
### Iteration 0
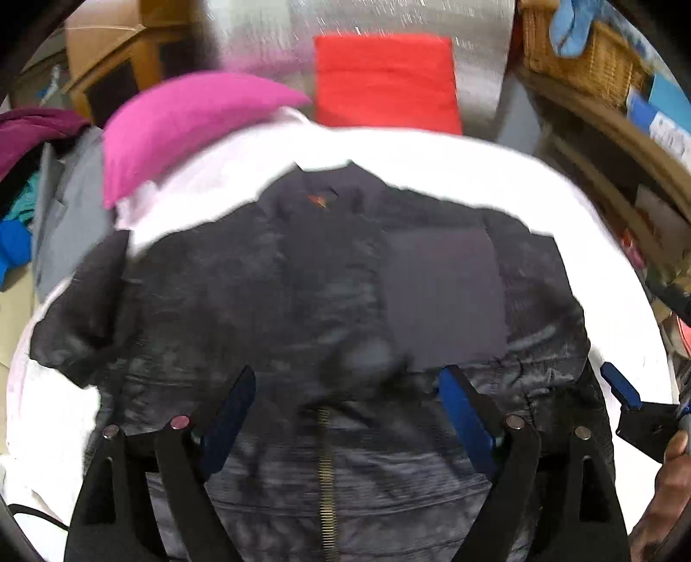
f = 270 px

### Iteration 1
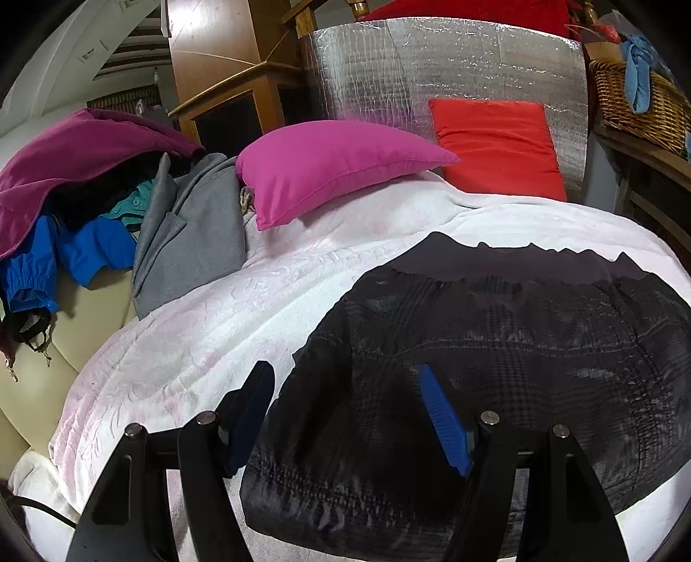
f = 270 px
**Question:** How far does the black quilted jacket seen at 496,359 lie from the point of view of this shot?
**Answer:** 15.3 centimeters

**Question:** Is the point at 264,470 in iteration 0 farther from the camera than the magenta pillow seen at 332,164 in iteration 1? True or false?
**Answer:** false

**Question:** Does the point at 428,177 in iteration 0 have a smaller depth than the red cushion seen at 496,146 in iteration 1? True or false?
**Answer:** true

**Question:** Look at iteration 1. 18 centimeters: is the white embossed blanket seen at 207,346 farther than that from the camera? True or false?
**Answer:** true

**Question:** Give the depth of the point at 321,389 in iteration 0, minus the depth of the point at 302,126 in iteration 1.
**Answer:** -26.2 centimeters

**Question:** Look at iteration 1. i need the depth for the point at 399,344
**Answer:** 19.6 centimeters

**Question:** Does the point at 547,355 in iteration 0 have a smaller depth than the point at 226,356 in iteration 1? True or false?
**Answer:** true

